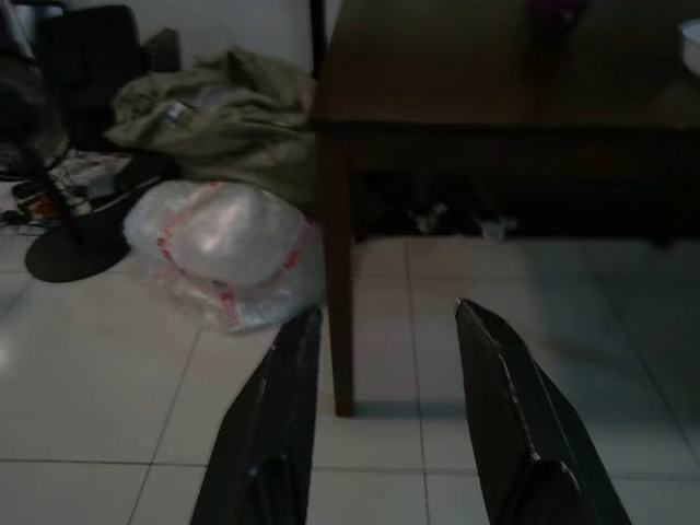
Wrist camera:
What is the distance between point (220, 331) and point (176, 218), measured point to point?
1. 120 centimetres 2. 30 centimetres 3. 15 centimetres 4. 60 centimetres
2.
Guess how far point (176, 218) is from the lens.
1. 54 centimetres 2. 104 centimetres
2.
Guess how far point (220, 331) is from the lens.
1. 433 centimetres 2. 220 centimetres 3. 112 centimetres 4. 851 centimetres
3.
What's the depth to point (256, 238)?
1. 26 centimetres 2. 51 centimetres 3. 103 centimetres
3.
